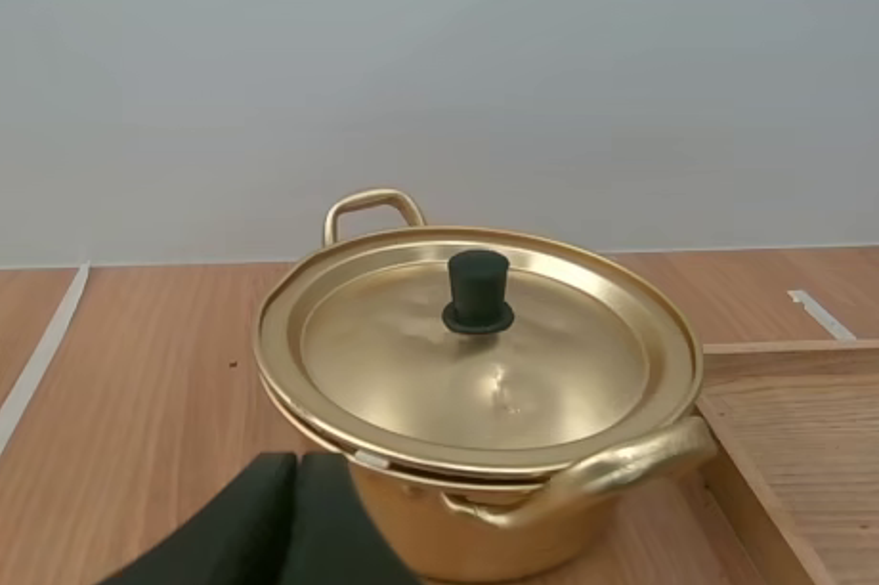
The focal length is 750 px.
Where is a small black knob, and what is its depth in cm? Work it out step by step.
Location: (474, 289)
Opposite edges: (477, 249), (477, 335)
Apparent size = 335 - 249 = 86 px
Real size: about 3.2 cm
Distance = focal length * real size / apparent size = 750 * 3.2 / 86 = 27.9 cm
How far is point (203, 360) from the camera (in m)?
0.396
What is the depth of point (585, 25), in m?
0.428
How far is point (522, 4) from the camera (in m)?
0.420
